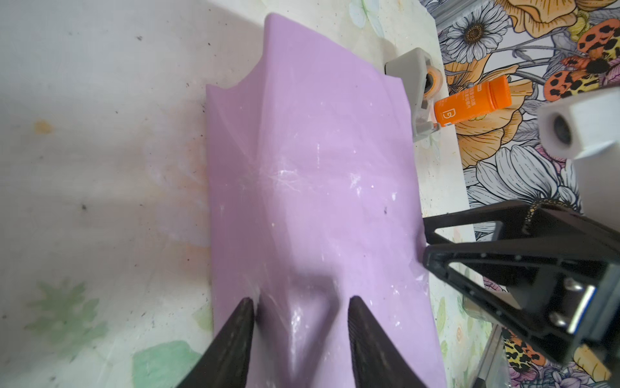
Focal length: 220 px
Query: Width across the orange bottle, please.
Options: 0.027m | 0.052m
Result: 0.052m
